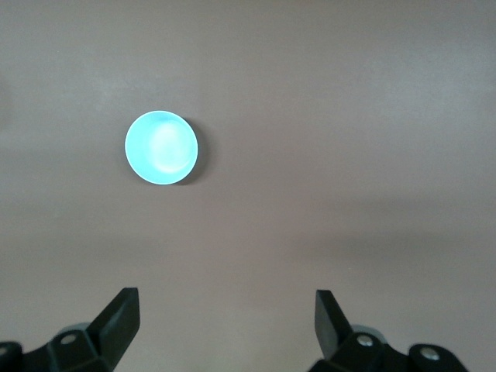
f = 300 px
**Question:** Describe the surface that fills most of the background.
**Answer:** It is a plain, smooth greyish-beige surface with faint shadows and soft patches of light.

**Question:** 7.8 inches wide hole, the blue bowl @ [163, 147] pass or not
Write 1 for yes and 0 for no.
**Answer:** 1

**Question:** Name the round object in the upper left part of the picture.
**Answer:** A light blue bowl

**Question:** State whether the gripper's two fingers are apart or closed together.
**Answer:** The two fingers are spread apart with a wide gap between them.

